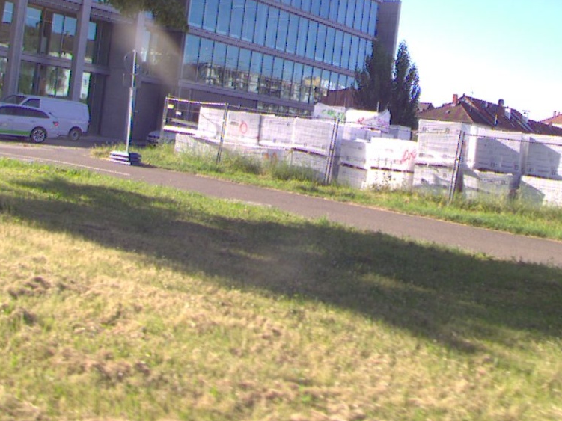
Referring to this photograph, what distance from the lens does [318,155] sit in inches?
840

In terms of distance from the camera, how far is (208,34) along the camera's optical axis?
4937 cm

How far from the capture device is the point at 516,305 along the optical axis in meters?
7.98

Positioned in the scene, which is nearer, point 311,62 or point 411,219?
point 411,219

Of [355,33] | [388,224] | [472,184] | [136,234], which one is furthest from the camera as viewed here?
[355,33]

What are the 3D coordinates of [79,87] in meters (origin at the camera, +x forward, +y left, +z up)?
(42.24, 11.39, 6.76)

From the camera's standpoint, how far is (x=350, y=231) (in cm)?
1194

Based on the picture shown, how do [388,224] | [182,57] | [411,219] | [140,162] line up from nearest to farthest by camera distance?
1. [388,224]
2. [411,219]
3. [140,162]
4. [182,57]

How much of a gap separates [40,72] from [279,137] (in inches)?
1070

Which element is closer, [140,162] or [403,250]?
[403,250]

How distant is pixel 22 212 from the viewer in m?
9.33

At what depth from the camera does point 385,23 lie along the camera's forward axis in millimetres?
68135

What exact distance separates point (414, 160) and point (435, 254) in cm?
901

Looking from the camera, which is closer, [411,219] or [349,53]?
[411,219]

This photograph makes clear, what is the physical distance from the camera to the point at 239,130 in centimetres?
2249

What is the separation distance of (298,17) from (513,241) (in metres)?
46.0

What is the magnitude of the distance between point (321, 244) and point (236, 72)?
43.6m

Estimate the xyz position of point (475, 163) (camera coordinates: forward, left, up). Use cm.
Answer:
(1875, -501, 117)

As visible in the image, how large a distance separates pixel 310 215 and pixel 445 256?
3.88 metres

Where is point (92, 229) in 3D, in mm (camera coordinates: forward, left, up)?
(9013, 2239, -211)

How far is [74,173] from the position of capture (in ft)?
50.3

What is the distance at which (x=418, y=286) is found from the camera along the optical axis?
8.41 m

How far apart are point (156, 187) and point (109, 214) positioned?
389cm
